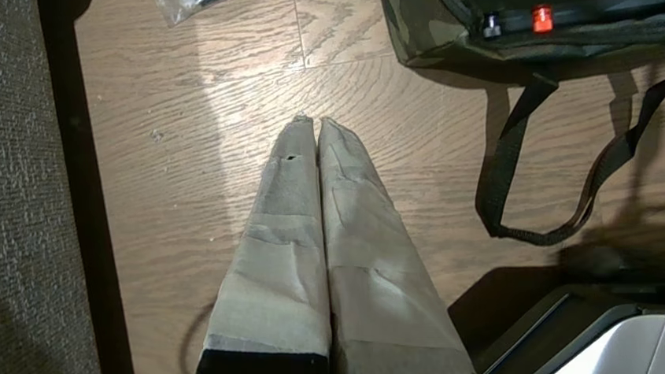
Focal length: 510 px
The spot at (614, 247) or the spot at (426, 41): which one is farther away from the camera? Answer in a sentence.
It would be the spot at (614, 247).

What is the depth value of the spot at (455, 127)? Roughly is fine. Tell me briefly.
Depth: 59 centimeters.

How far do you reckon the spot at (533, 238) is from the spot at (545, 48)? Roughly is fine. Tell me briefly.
approx 22 centimeters

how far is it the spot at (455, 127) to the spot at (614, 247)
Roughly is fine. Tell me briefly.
Approximately 23 centimeters.

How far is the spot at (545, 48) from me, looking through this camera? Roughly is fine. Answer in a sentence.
The camera is 47 centimeters from the spot at (545, 48).

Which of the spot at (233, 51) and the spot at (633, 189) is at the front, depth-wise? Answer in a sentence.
The spot at (233, 51) is the nearer one.

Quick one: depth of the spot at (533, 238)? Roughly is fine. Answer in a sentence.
That's 60 centimeters.

